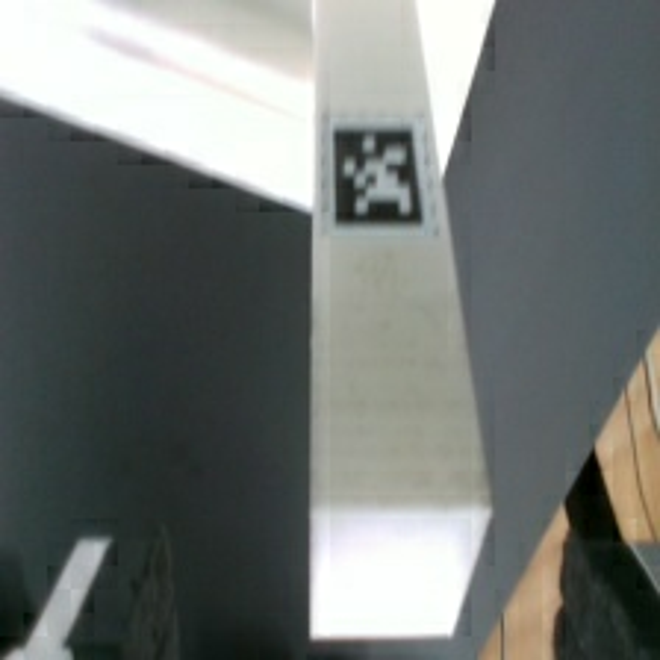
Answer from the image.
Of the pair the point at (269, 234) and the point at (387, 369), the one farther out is the point at (269, 234).
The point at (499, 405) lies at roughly 29 centimeters from the camera.
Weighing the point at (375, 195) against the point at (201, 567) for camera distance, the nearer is the point at (375, 195).
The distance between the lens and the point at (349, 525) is 8 centimeters.
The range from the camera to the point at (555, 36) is 20 centimeters.
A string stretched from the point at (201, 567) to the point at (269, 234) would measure 18 centimeters.
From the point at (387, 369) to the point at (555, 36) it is 16 centimeters.
